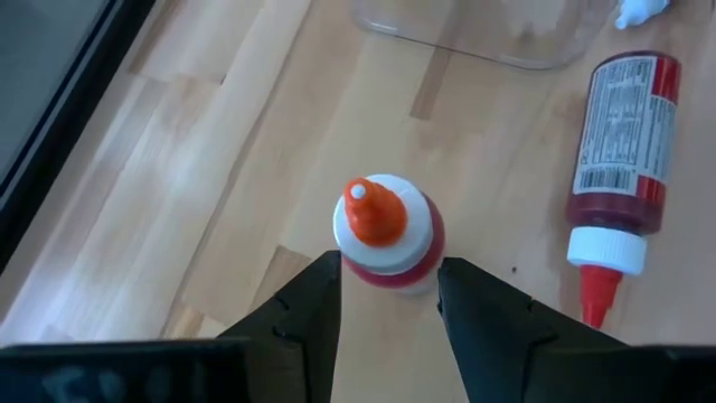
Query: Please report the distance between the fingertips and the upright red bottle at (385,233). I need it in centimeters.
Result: 2.1cm.
